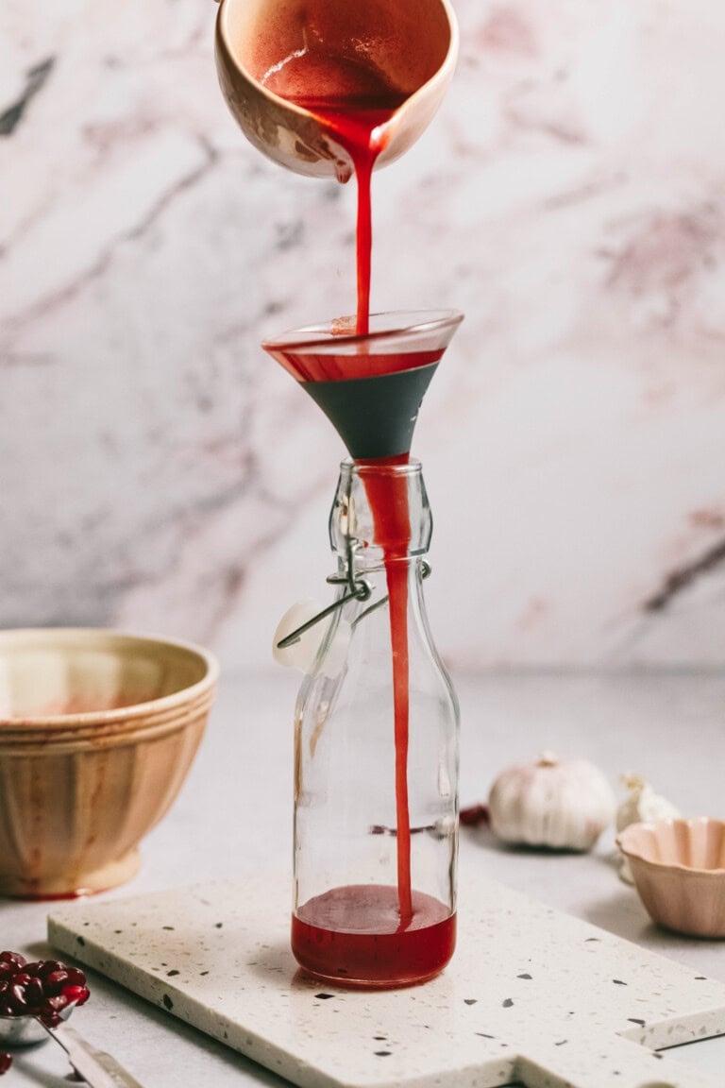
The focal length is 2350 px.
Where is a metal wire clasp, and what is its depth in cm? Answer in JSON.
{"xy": [352, 594], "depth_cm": 91.0}
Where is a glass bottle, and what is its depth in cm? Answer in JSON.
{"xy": [375, 751], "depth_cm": 92.2}
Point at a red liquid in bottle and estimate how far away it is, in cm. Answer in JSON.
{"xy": [373, 937], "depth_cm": 90.4}
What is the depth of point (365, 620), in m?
0.920
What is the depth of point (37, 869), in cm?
102.1
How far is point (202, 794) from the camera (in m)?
1.212
